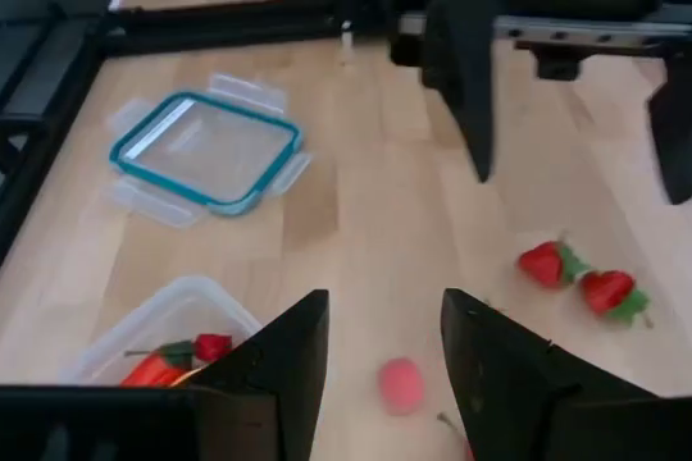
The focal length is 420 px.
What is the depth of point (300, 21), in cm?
51.0
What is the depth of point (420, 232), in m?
0.341
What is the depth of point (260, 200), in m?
0.371
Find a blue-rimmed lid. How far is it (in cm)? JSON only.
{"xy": [206, 147], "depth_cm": 40.5}
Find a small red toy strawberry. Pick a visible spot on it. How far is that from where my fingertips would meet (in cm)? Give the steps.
Where the fingertips would meet: at (387, 307), depth ≈ 11.0 cm
Small red toy strawberry: at (551, 263), depth ≈ 28.9 cm
Ahead = object depth - fingertip depth = 28.9 - 11.0 = 17.9 cm
Right of the fingertips ≈ 13.2 cm
Down from the fingertips ≈ 0.1 cm
Total distance = √(ahead² + right² + down²) = √(17.9² + 13.2² + 0.1²) = 22.2 cm
